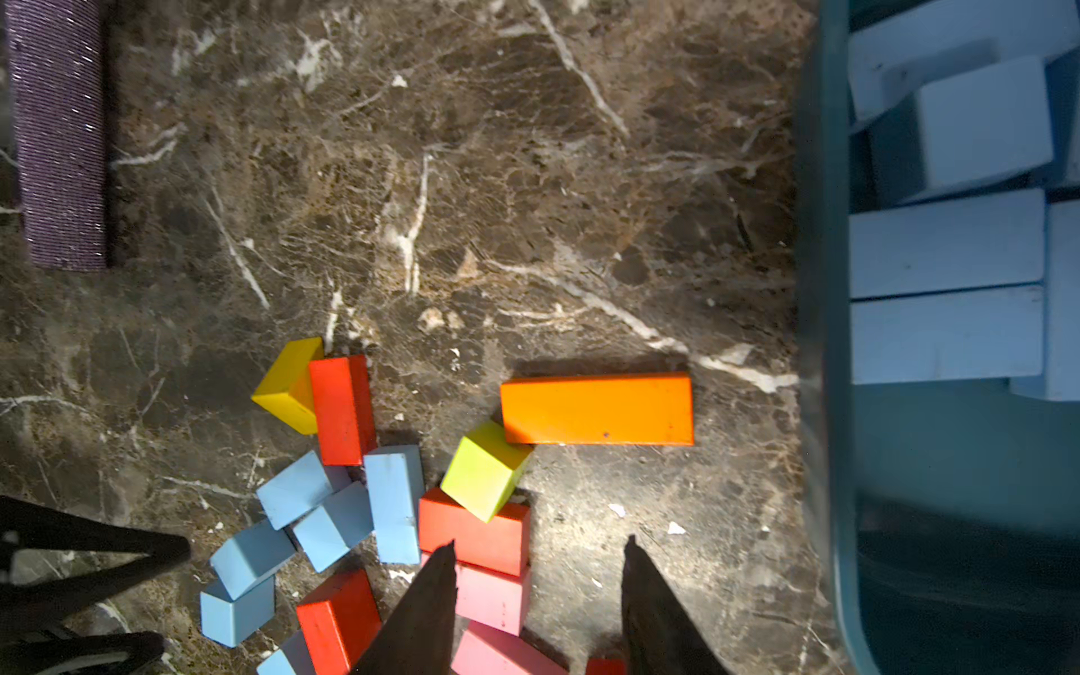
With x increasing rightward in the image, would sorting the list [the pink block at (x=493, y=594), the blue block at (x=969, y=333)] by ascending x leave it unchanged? yes
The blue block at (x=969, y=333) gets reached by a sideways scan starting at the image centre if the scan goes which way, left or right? right
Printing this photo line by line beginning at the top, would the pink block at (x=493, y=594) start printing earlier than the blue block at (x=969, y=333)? no
